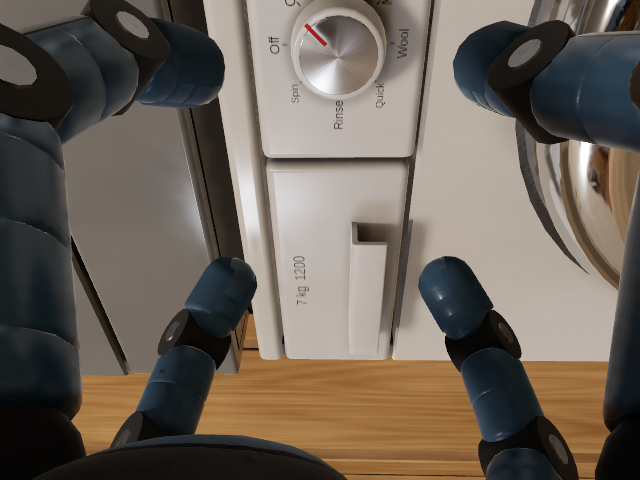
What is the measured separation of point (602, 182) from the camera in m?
0.280

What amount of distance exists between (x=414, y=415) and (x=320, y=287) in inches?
19.61

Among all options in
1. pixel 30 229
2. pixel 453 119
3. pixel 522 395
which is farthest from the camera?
pixel 453 119

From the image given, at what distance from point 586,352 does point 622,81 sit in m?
0.433

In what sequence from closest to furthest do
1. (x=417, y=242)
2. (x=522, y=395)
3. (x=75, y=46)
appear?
(x=75, y=46), (x=522, y=395), (x=417, y=242)

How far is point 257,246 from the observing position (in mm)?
377

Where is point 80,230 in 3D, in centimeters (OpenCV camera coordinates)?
(-16.8, -0.7, 35.1)

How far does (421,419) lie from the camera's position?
0.814m

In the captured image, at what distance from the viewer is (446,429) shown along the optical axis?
0.832m

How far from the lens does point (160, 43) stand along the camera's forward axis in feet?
0.391

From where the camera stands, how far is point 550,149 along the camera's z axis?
286 millimetres

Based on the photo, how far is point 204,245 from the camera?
14.04 inches

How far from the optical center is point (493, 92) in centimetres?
12.2

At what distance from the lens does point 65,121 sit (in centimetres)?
9.1

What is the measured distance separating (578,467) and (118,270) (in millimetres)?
892

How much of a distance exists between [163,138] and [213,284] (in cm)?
15.0

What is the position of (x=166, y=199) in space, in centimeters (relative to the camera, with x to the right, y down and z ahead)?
(-10.2, -2.7, 33.1)

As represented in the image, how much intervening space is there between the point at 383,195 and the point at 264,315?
157 millimetres

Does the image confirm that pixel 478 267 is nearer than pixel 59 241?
No

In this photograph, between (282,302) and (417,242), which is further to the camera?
(282,302)

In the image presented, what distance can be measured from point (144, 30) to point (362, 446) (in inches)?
34.32

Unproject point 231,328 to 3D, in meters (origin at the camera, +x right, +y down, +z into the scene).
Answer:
(-0.034, 0.034, 0.190)

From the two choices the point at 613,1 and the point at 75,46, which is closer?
the point at 75,46
